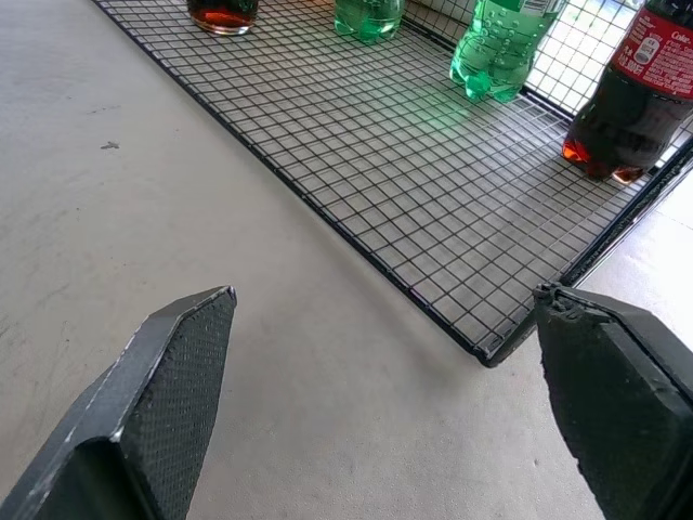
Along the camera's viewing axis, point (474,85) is 32.0cm out.
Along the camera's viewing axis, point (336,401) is 14.0cm out.
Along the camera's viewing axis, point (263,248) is 17.9cm out.
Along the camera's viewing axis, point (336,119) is 26.7cm out.
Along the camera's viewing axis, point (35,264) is 14.8cm out.
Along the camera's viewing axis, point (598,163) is 29.2cm out.
